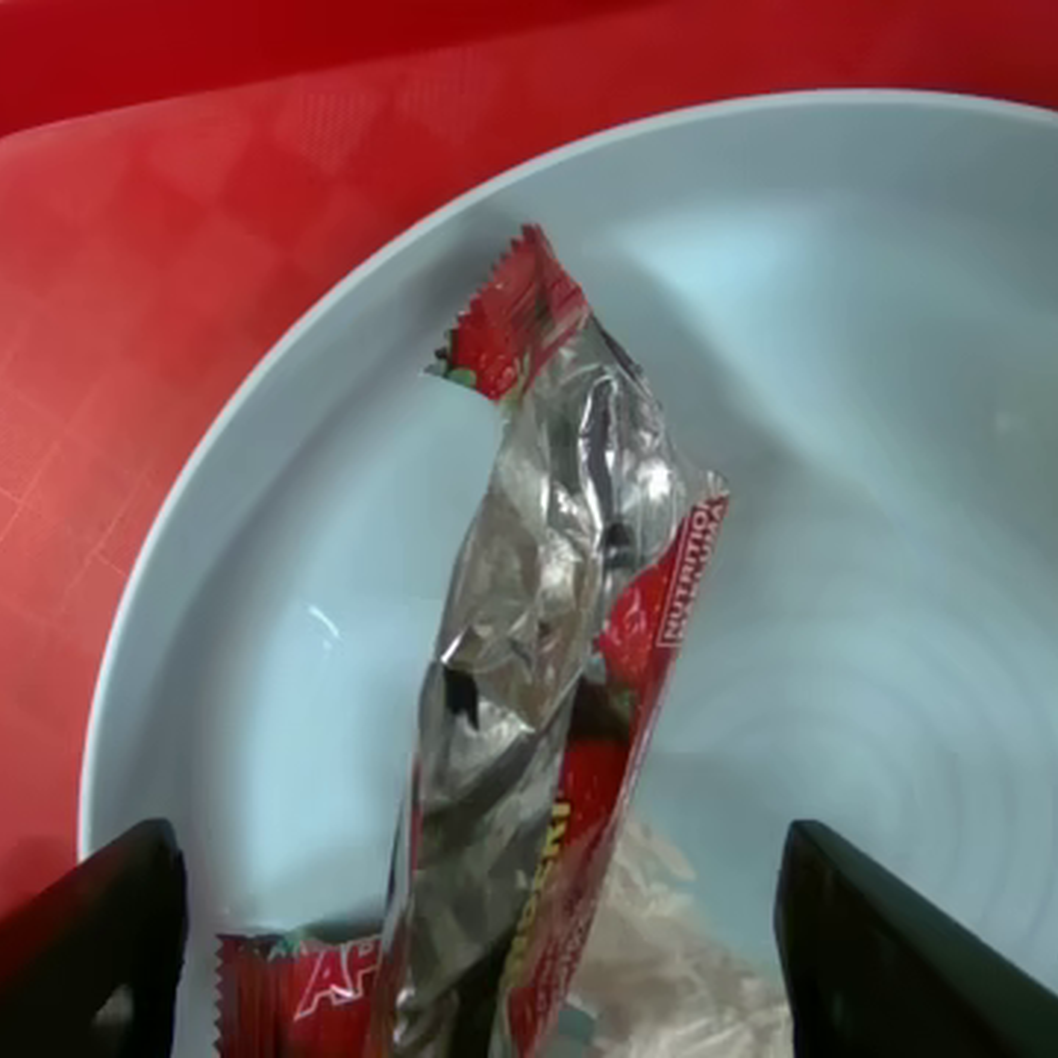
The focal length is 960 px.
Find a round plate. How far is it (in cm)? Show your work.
Pixel: (1038, 377)
Edges: (753, 101), (753, 956)
Apparent span = 956 − 101 = 855 px
True span ≈ 11.5 cm
Distance from the camera = focal length × true span ÷ apparent span = 960 × 11.5 ÷ 855 = 12.9 cm
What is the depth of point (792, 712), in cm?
13.3
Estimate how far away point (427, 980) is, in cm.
9.2
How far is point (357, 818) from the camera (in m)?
0.136
